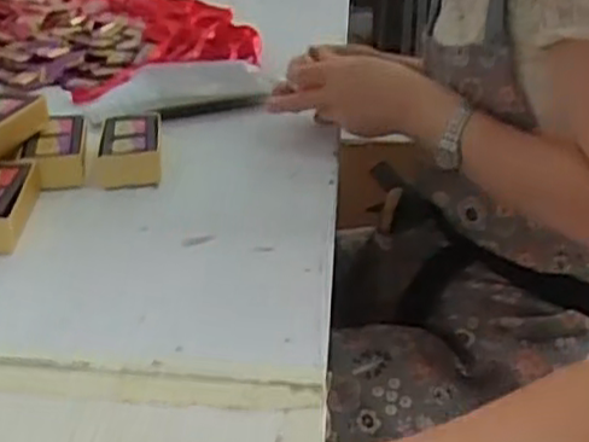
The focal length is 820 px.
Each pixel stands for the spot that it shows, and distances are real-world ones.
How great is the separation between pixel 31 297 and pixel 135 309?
3.08 inches

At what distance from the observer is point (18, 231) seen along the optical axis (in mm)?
628

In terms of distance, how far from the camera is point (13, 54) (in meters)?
1.07

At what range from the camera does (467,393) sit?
771 mm

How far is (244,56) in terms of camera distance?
3.615 ft

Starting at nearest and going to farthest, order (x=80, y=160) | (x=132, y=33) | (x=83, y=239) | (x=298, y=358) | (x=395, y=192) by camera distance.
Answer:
(x=298, y=358), (x=83, y=239), (x=80, y=160), (x=395, y=192), (x=132, y=33)

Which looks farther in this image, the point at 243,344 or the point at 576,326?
the point at 576,326

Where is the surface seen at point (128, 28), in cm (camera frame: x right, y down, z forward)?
(-24.9, -28.9, 120.1)

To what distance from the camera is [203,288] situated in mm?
586

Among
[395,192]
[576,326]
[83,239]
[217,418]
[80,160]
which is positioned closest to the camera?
[217,418]

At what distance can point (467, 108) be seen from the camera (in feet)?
2.35

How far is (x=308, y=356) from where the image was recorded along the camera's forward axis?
513 millimetres

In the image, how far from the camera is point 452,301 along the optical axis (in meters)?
0.82

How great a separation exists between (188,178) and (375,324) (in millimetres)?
256

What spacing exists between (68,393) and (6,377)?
0.140ft

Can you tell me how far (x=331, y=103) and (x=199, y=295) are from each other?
11.67 inches

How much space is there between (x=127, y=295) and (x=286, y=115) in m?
0.33

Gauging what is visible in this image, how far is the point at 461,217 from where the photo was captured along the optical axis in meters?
0.81

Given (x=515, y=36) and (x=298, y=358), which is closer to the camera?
(x=298, y=358)

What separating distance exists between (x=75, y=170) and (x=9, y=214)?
10.7cm

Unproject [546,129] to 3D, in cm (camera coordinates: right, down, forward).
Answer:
(21.0, -7.7, 70.1)

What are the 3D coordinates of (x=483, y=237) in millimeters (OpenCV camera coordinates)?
(180, 15, 799)
